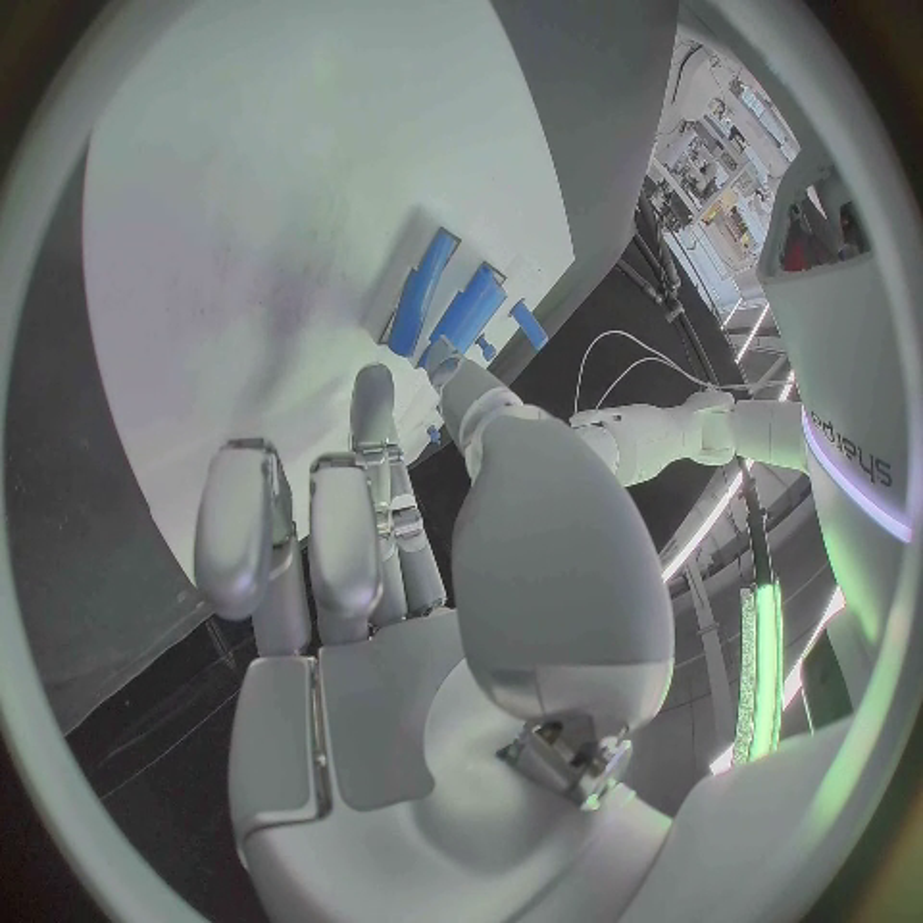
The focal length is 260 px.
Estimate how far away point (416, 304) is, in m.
0.110
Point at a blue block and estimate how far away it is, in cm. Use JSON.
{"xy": [424, 289], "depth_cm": 10.7}
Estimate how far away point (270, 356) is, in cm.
8.9
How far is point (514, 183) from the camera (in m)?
0.110
